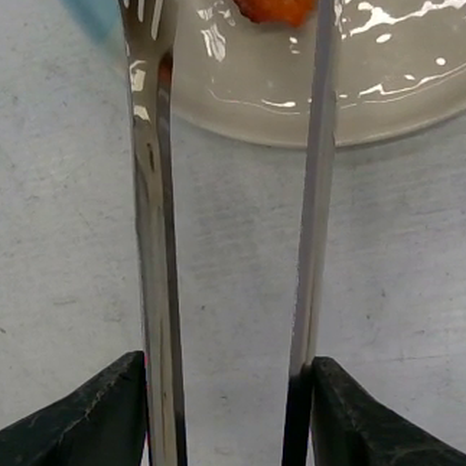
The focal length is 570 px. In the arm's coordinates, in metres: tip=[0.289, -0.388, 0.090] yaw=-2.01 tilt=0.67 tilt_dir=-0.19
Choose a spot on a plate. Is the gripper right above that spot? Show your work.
Plate: at (440, 28)
Going straight down, the gripper lands at: (273, 300)
Offset right in the picture: about 0.054 m
Offset up in the picture: about 0.094 m
Picture right, in the arm's axes = (cos(yaw), sin(yaw)) = (cos(-2.01), sin(-2.01)) = (-0.425, -0.905)
Picture up, in the arm's axes = (-sin(yaw), cos(yaw)) = (0.905, -0.425)
Move = offset right * picture right + offset up * picture up = 0.054 * (-0.425, -0.905) + 0.094 * (0.905, -0.425) = (0.062, -0.089) m
Goal = tip + move = (0.289, -0.388) + (0.062, -0.089) = (0.351, -0.477) m
Length of the move = sqrt(0.062^2 + (-0.089)^2) = 0.108 m
Lined up (within 0.02 m)? 0.108 >= 0.02, so no
